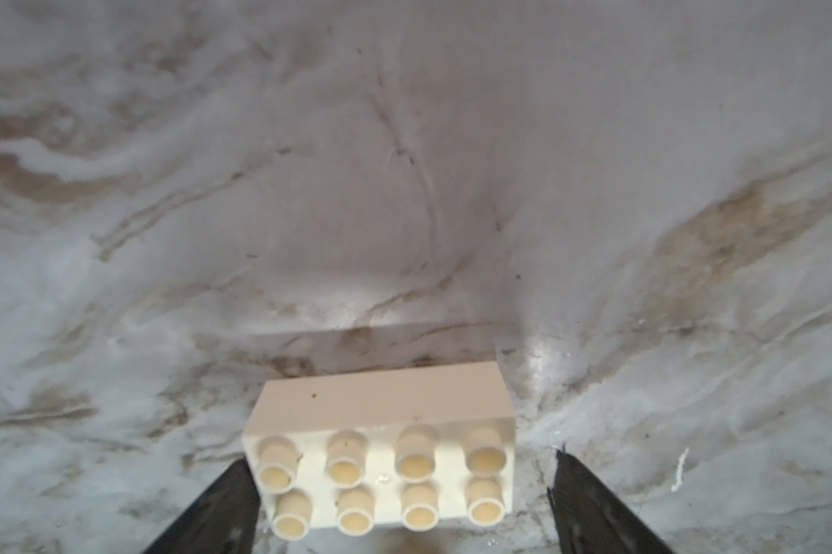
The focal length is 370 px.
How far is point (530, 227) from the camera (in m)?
0.087
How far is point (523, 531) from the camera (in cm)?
12.7
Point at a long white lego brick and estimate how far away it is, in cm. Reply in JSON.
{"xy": [384, 446], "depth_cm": 8.5}
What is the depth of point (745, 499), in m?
0.123
